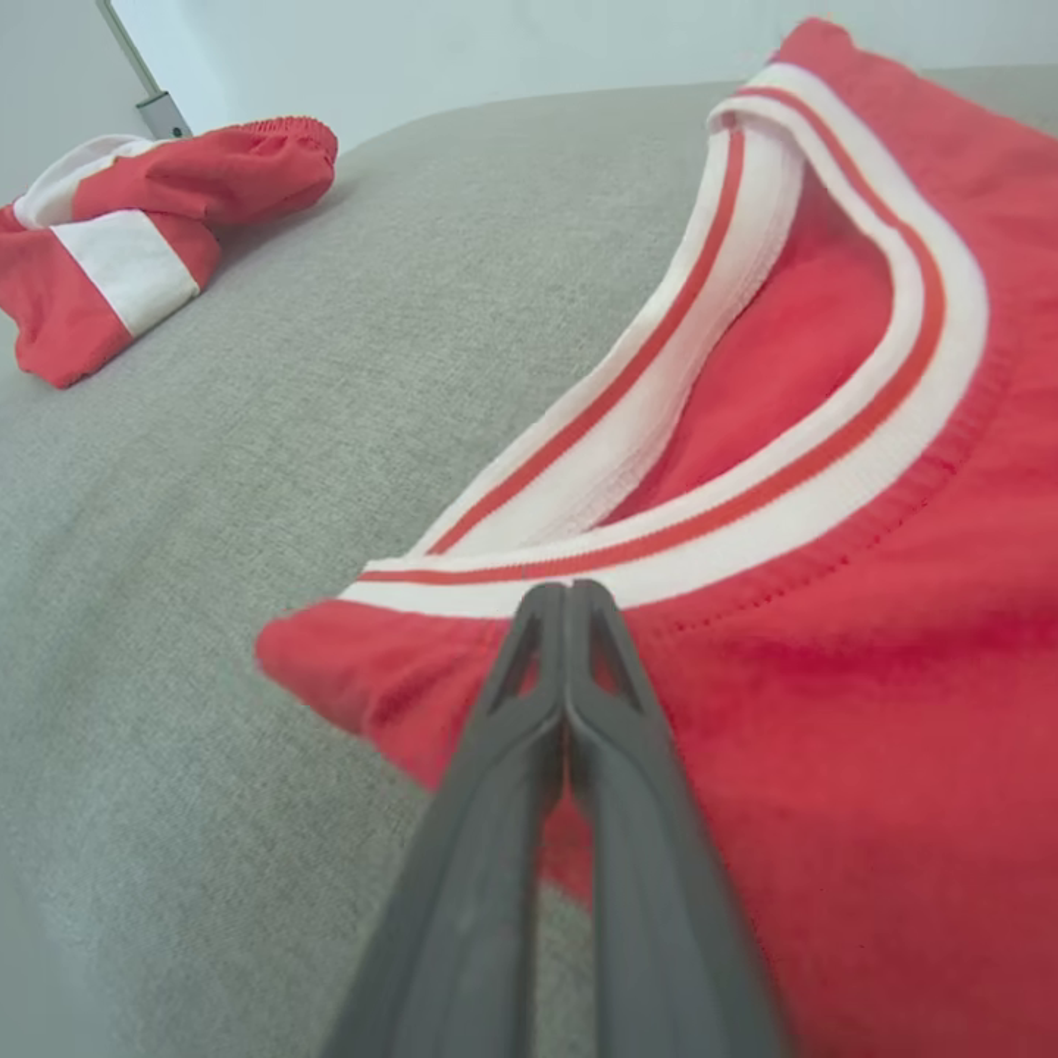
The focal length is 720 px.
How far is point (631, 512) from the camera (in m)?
0.136
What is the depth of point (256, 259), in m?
0.352
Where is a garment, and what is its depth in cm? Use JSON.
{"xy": [93, 254], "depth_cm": 32.7}
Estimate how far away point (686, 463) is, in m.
0.137
